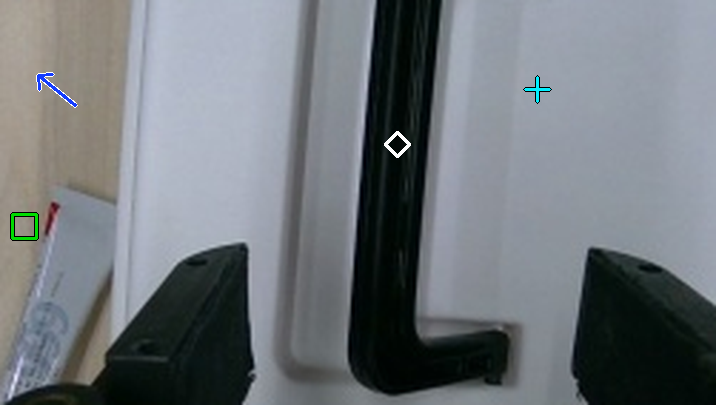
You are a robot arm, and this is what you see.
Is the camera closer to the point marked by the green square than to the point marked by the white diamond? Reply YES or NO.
NO
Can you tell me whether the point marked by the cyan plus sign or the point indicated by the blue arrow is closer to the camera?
point marked by the cyan plus sign
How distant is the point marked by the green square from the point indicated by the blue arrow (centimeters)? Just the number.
6.4
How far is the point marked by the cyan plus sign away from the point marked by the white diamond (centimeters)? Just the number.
4.8
